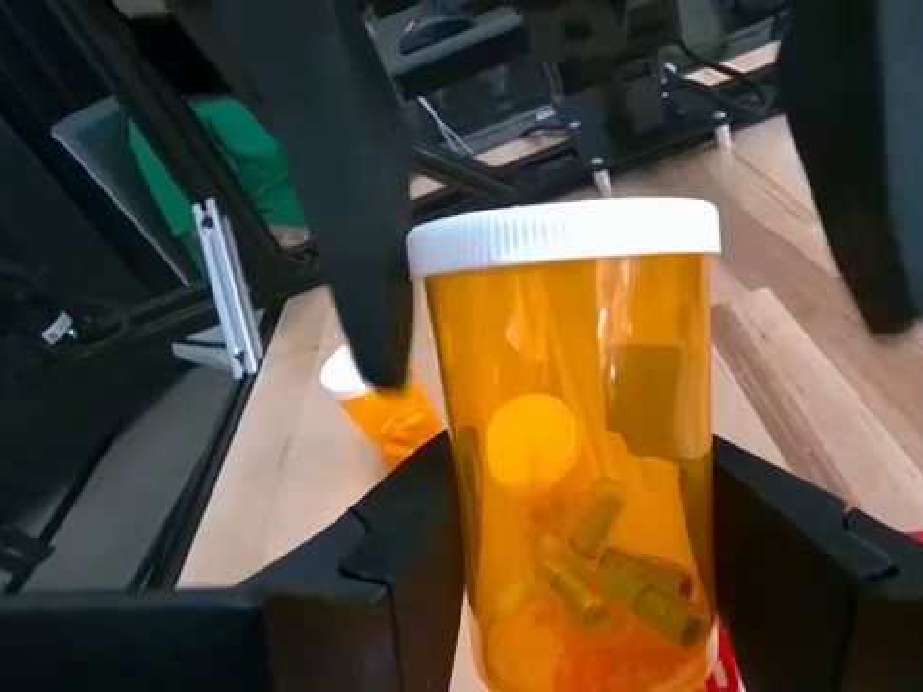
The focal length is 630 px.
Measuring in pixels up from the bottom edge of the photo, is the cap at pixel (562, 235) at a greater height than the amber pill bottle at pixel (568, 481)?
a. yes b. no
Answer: a
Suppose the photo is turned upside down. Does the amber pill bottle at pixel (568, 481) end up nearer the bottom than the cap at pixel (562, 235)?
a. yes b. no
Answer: b
